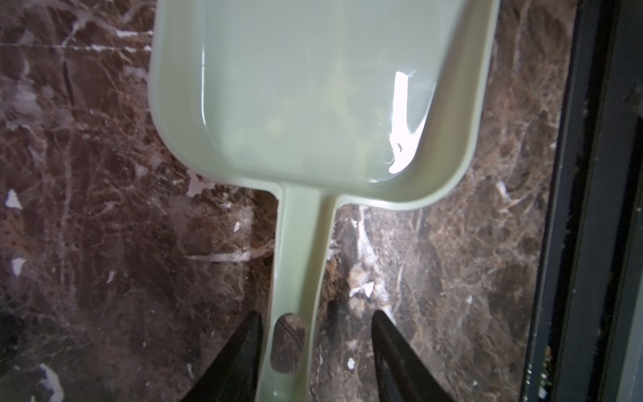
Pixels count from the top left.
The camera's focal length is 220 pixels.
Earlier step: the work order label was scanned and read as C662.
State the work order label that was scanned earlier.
The work order label scanned earlier was C662.
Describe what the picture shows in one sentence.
A pale green dustpan with a hole in its handle lies on a brown marbled surface, with two dark gripper fingers on either side of the handle.
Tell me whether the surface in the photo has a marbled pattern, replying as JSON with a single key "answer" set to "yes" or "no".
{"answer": "yes"}
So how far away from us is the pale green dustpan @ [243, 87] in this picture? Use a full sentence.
The distance between the lens and the pale green dustpan @ [243, 87] is 101 millimeters.
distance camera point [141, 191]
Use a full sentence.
The depth of point [141, 191] is 103 millimeters.
